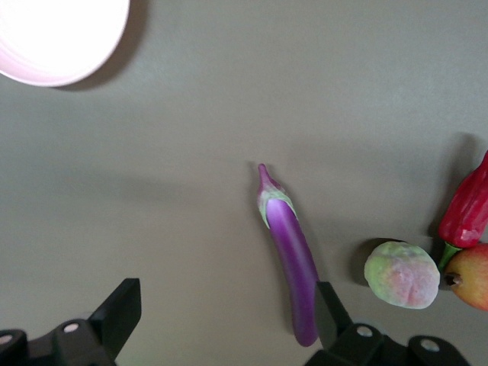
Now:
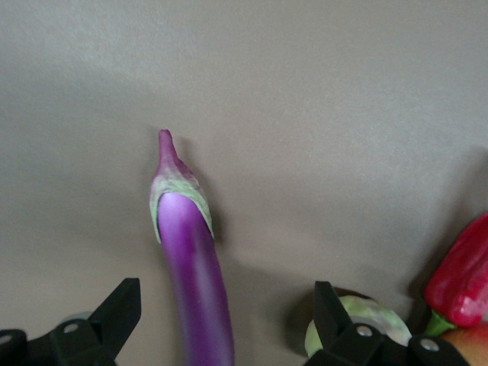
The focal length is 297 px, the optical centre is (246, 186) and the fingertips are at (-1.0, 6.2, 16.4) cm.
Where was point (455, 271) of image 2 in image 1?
[455, 214]
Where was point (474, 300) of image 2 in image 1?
[469, 230]
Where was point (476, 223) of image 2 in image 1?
[466, 180]
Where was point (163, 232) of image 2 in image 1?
[270, 222]
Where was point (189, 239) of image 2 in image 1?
[286, 223]
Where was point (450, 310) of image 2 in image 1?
[454, 239]
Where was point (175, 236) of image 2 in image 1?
[278, 223]
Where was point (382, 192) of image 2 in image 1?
[399, 173]
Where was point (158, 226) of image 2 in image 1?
[267, 219]
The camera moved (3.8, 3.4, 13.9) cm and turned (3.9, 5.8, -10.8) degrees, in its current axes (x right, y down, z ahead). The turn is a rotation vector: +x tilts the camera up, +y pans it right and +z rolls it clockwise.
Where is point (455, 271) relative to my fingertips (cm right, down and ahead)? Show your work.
Same point in image 1: (455, 214)
Lens distortion: small
Without the rotation = (455, 214) rotated by (-3.9, -5.8, 10.8) degrees = (405, 266)
Shift in x = 405 - 455 = -50 px
Pixels from centre = 405 - 246 = 159 px
Depth = (focal length * move right - pixels from centre * move ahead) / shift = (297 * 3.8 - 159 * 13.9) / (-50) = (1128.6 - 2210.1) / (-50) = -1081.5 / (-50) = 21.6 cm
Right of the camera: about 15.4 cm
Down from the camera: about 6.3 cm
Offset = (right, down, depth) - fingertips = (15.4, 6.3, 21.6) - (-1.0, 6.2, 16.4) = (16.4, 0.1, 5.2) cm
Would closing now pinch that exact spot? no
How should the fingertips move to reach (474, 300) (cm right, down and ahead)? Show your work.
Same point in image 1: (469, 230)
Lens distortion: small
Without the rotation = (469, 230) rotated by (-3.9, -5.8, 10.8) degrees = (415, 284)
Shift in x = 415 - 474 = -59 px
Pixels from centre = 415 - 246 = 169 px
Depth = (focal length * move right - pixels from centre * move ahead) / shift = (297 * 3.8 - 169 * 13.9) / (-59) = (1128.6 - 2349.1) / (-59) = -1220.5 / (-59) = 20.7 cm
Right of the camera: about 16.1 cm
Down from the camera: about 8.0 cm
Offset = (right, down, depth) - fingertips = (16.1, 8.0, 20.7) - (-1.0, 6.2, 16.4) = (17.1, 1.8, 4.3) cm
Would closing now pinch that exact spot? no
